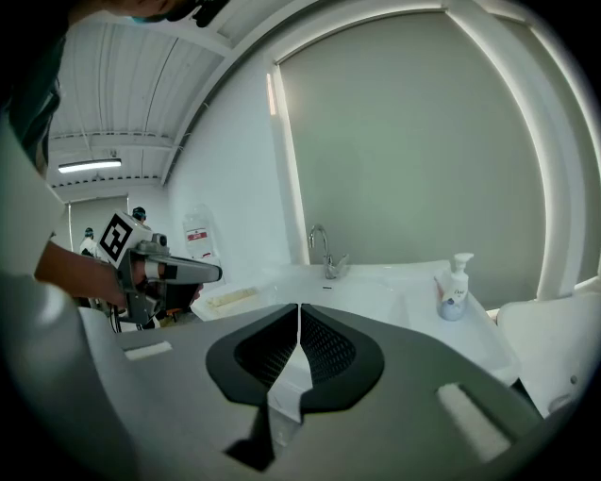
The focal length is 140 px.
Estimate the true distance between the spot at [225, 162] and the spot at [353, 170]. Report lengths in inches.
Approximately 40.3 in.
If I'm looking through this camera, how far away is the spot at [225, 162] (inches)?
Approximately 40.9 in.
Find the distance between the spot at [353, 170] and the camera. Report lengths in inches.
Approximately 27.0 in.
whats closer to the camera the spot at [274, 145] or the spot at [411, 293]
The spot at [411, 293].
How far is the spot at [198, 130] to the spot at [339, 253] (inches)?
Approximately 88.8 in.
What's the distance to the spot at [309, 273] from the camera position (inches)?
Approximately 28.6 in.
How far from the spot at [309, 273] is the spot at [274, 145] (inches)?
Approximately 29.9 in.
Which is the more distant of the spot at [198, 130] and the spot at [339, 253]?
The spot at [198, 130].
